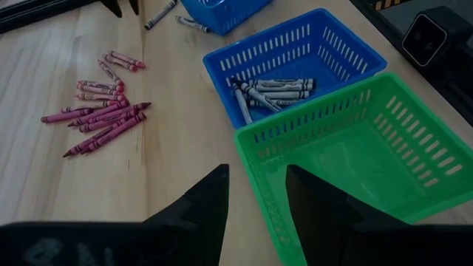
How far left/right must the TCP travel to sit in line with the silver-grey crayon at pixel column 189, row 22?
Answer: Left by 9.3 cm
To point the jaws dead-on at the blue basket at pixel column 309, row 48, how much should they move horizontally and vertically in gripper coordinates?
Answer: Right by 8.0 cm and up by 5.6 cm
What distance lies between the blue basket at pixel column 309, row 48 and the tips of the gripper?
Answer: 24.7 cm
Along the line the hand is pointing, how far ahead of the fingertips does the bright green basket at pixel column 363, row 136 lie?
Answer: 13.1 cm
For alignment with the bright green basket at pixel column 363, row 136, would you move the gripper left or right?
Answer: Right
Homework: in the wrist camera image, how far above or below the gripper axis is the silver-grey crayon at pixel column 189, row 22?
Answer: Up by 9.7 cm
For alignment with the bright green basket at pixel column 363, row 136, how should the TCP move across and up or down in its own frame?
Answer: Right by 11.7 cm and down by 2.8 cm
